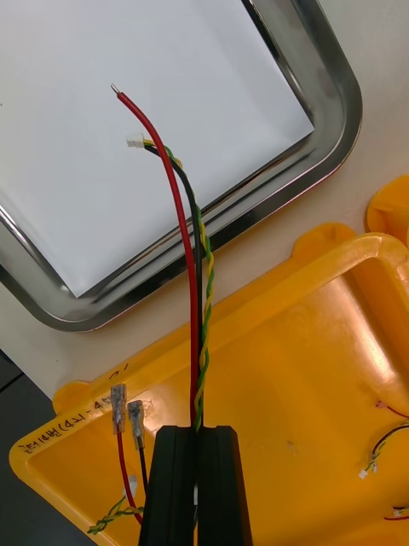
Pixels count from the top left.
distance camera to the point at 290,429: 308 mm
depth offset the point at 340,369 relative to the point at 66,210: 42 mm
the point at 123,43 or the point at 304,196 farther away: the point at 304,196
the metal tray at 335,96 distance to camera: 194 mm
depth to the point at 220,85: 215 mm
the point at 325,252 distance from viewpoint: 188 mm
